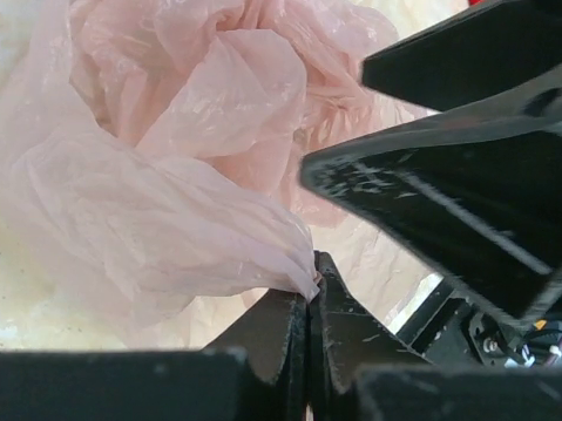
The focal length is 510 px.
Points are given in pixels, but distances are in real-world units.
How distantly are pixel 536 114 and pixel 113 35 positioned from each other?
220mm

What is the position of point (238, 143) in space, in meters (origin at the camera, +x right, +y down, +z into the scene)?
(-0.020, -0.032, 0.244)

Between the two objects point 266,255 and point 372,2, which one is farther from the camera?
point 372,2

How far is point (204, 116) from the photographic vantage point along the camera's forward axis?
23.5 centimetres

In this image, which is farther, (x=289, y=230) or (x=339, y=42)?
(x=339, y=42)

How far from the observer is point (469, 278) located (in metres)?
0.14

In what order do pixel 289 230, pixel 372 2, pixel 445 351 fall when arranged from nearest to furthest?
pixel 289 230, pixel 372 2, pixel 445 351

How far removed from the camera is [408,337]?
419 mm

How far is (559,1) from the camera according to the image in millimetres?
155

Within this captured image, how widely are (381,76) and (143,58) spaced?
4.99 inches

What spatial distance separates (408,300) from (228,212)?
31.5 cm

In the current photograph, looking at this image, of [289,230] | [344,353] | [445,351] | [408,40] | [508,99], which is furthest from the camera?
[445,351]

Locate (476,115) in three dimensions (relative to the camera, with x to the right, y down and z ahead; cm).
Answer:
(4.6, -2.3, 11.7)

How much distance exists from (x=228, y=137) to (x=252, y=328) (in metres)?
0.16

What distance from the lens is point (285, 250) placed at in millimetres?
129

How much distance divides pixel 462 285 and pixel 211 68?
15.6cm

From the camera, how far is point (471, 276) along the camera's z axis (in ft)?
0.47

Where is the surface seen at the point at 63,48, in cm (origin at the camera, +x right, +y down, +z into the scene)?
(-10.9, -8.1, 25.8)

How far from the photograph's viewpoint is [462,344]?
18.00 inches

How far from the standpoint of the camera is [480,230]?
13.6 centimetres

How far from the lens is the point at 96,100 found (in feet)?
0.87

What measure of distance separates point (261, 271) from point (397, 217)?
0.05 m
